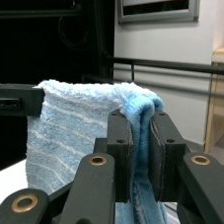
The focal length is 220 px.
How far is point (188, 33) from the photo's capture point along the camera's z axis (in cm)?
135.3

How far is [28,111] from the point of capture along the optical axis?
0.185 meters

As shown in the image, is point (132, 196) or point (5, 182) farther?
point (5, 182)

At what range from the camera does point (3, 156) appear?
1.529m

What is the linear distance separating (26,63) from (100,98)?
4.496 ft

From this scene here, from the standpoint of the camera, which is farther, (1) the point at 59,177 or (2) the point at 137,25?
(2) the point at 137,25

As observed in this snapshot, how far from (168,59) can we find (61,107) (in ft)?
4.786

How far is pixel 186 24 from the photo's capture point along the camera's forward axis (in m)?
1.340

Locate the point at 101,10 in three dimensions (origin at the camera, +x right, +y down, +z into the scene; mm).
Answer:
(-73, -686, 1445)

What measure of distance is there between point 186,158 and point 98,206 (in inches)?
1.34

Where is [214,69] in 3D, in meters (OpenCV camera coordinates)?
(0.497, -0.206, 1.022)

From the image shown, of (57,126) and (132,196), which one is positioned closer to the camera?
(132,196)

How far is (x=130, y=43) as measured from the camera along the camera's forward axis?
1.687 m

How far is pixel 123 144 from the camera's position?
0.247 ft

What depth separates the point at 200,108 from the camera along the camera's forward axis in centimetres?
147.6

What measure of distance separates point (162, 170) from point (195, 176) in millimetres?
18

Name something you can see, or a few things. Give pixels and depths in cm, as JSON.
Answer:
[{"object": "towel", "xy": [72, 131], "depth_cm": 15.7}]

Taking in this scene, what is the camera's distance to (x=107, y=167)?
0.216ft
